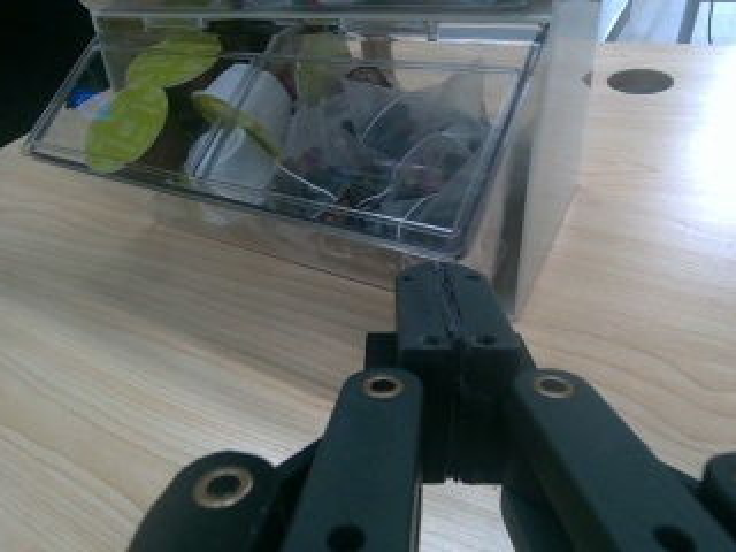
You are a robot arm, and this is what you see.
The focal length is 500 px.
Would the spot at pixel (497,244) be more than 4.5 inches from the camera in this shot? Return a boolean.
True
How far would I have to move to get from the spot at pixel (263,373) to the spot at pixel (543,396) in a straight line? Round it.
Roughly 19 centimeters in a straight line.
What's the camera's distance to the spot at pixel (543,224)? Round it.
It's roughly 24 centimeters from the lens.
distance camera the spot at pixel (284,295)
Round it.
That's 28 centimeters.
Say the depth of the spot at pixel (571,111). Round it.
I'd estimate 24 centimeters.
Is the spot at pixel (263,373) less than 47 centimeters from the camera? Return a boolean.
True
